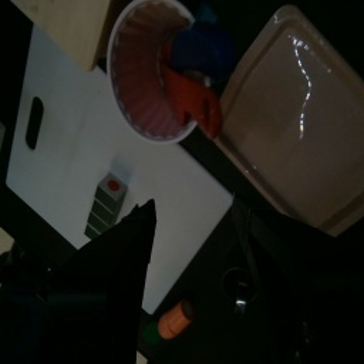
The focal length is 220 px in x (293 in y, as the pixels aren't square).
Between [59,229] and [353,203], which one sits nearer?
[353,203]

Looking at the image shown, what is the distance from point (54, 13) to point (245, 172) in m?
0.250

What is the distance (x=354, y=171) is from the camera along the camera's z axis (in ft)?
0.905

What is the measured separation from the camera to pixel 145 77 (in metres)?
0.268

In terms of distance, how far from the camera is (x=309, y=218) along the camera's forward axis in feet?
1.008

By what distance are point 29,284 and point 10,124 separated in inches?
9.81

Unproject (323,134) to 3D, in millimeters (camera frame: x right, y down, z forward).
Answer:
(173, -45, 272)

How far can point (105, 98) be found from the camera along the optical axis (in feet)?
1.068

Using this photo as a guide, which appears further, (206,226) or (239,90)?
(206,226)

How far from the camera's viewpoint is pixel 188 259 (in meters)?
0.378

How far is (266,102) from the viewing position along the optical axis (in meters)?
0.277

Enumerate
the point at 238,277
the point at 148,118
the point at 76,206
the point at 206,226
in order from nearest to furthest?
the point at 148,118 → the point at 238,277 → the point at 206,226 → the point at 76,206

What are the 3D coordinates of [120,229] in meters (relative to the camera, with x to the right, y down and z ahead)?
(-0.029, 0.016, 0.103)

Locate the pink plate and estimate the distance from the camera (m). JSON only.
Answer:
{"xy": [306, 114], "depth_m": 0.270}

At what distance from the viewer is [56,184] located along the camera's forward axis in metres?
0.398

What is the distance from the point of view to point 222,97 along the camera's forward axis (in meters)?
0.284

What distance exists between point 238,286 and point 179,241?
0.354ft

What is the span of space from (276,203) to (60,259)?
0.427 meters
